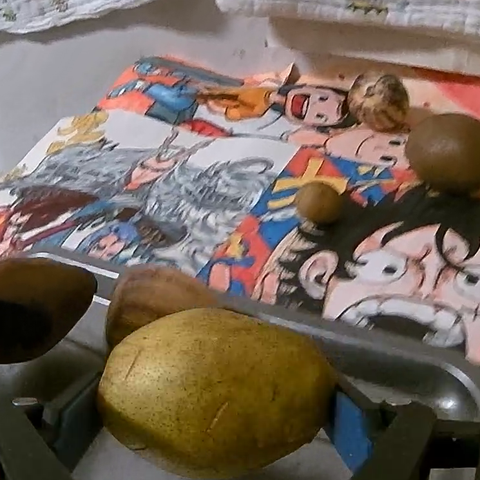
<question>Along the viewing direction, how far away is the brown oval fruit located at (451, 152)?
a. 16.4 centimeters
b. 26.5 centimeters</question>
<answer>b</answer>
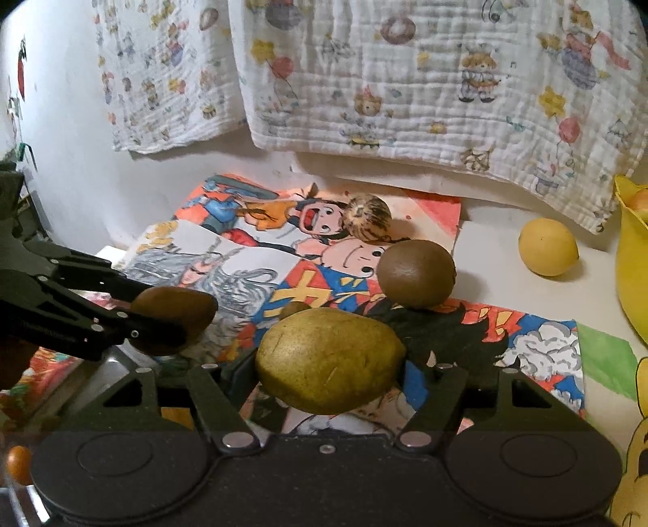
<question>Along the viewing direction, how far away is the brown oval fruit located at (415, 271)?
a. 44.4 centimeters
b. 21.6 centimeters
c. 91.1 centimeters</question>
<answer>b</answer>
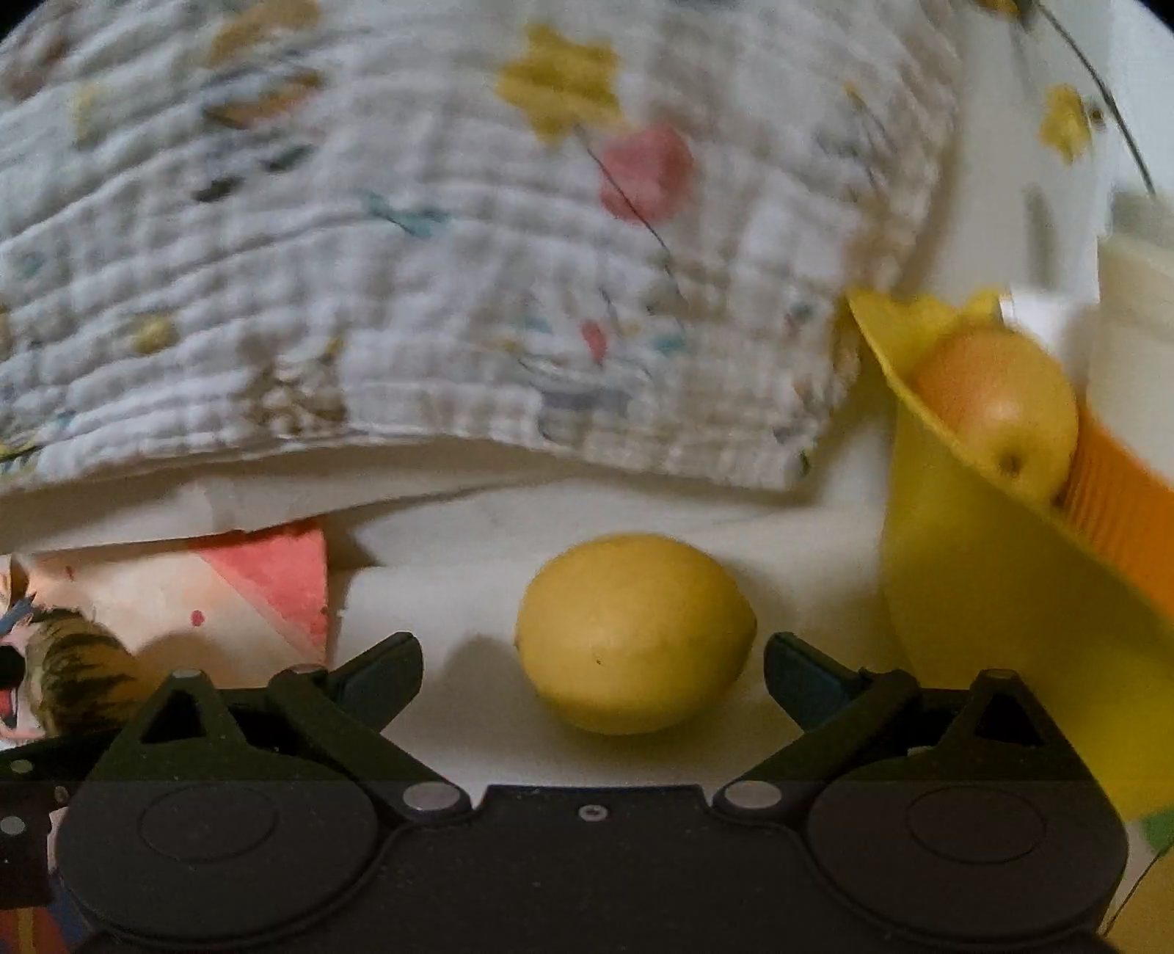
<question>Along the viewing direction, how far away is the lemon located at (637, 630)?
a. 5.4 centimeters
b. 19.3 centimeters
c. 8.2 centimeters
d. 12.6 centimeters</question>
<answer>d</answer>
